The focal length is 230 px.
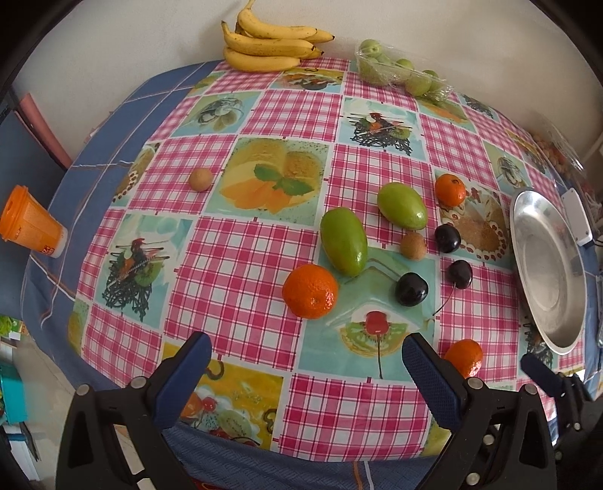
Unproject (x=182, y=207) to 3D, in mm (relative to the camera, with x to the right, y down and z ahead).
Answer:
(-132, -62, 219)

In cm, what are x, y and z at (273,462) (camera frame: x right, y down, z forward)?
(-2.5, 15.4, 13.1)

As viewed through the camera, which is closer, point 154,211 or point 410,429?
point 410,429

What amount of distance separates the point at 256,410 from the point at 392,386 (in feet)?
0.363

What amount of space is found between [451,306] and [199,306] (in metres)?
0.227

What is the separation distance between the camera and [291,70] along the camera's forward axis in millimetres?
320

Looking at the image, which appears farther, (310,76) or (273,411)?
(310,76)

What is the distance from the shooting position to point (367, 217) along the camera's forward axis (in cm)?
21.3

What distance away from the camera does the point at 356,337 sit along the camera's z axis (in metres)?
0.175

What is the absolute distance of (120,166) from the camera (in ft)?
0.825

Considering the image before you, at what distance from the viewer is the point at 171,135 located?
0.263m

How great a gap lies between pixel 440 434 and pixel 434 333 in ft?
0.323

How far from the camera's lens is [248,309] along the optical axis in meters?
0.183

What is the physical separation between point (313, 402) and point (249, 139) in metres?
0.288

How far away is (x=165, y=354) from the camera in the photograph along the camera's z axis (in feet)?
0.555

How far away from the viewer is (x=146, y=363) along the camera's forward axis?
0.540ft

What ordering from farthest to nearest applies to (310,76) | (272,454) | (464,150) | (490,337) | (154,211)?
(310,76), (464,150), (154,211), (490,337), (272,454)

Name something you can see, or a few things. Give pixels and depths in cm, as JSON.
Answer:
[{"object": "lone brown fruit", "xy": [200, 179], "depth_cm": 20.9}, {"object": "small brown fruit", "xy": [412, 245], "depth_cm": 18.2}]
